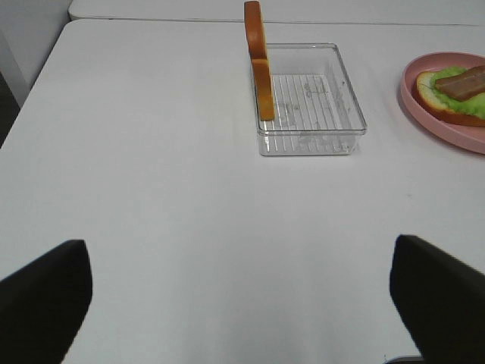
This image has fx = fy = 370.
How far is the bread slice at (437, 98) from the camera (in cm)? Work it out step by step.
True size ≈ 9.8 cm
Edges: (416, 78), (466, 125)
Size in the image = √((466 - 416)² + (125 - 78)²) = 69 px
Depth = focal length × true size / size in the image = 370 × 9.8 / 69 = 52.6 cm
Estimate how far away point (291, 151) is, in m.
0.48
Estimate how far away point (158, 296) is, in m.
0.36
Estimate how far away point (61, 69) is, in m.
0.58
